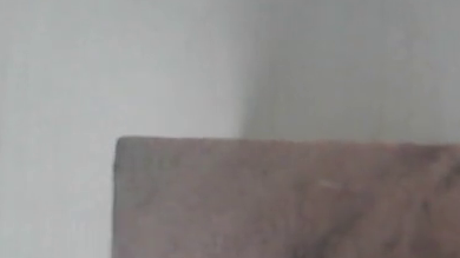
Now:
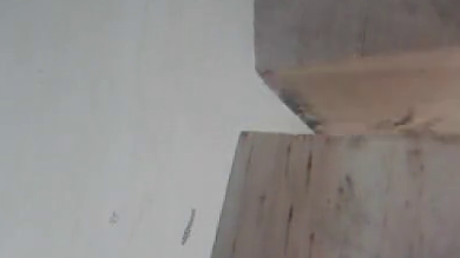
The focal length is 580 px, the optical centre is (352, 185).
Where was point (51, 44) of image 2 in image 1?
out of view
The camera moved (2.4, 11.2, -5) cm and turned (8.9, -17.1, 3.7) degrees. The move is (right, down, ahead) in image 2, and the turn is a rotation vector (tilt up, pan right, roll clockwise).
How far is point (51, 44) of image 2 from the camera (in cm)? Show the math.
Same point in image 1: out of view, so can't triangulate
Estimated depth ≈ 25.4 cm
